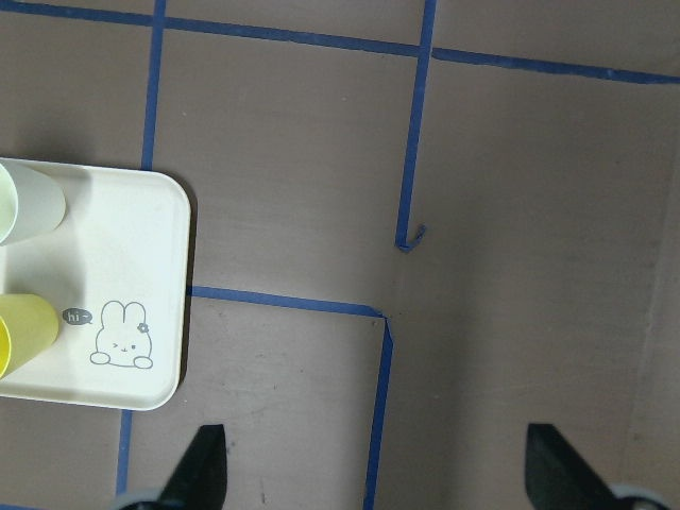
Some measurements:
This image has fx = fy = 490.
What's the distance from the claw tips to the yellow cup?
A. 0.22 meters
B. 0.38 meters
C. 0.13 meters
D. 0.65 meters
B
